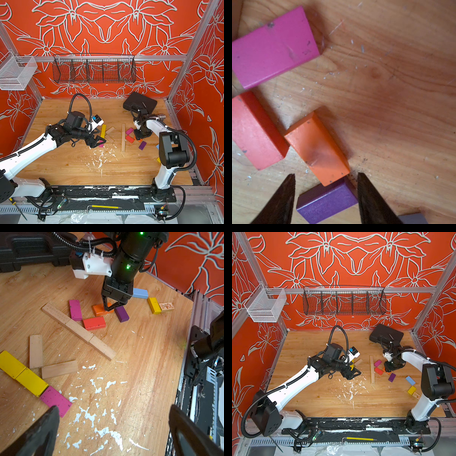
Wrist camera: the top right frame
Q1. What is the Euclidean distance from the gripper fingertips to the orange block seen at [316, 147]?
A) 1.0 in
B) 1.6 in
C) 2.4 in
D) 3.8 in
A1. A

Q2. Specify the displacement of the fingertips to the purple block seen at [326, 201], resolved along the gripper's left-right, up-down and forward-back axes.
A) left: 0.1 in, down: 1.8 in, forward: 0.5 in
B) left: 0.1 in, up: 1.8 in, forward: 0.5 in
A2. A

